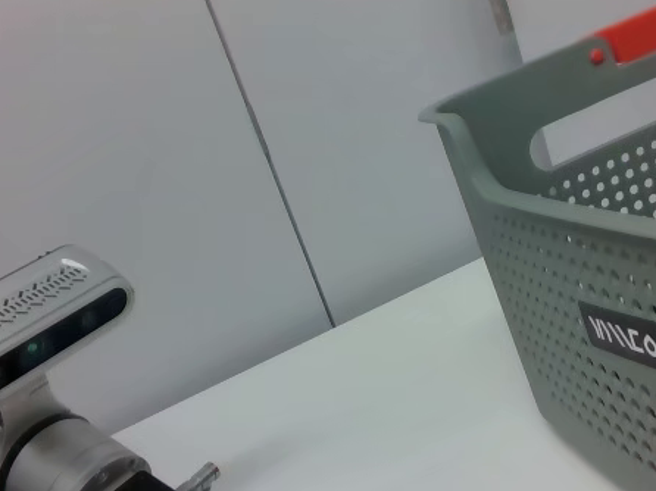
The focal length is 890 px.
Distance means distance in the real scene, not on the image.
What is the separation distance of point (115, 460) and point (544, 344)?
223 millimetres

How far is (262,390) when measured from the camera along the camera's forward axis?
755 mm

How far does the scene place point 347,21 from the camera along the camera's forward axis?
83.9 cm

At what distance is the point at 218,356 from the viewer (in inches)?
33.53

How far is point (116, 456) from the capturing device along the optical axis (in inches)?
17.11

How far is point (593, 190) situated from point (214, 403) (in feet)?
1.252

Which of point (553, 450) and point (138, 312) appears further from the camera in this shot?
point (138, 312)

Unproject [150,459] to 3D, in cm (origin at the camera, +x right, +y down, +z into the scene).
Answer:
(-14.2, 17.2, 70.8)

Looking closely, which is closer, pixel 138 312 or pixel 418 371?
pixel 418 371

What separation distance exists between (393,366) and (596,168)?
232 millimetres

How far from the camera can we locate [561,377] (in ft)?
1.492

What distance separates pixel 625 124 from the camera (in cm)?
81.1

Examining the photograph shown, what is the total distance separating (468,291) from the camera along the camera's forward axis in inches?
31.53

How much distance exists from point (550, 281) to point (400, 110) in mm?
482

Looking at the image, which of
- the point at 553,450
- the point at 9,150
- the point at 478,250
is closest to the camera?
the point at 553,450

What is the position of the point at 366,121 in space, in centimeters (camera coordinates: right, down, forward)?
(3.7, -11.9, 86.0)

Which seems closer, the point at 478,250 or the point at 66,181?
the point at 66,181

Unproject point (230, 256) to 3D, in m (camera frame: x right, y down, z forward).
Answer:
(-0.093, 0.010, 0.842)

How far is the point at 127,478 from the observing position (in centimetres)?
44.1

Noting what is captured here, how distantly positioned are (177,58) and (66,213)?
0.169 meters

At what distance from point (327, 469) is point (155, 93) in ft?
1.274

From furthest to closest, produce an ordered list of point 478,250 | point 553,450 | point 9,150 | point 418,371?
point 478,250 > point 9,150 > point 418,371 > point 553,450

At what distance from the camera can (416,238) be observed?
893mm
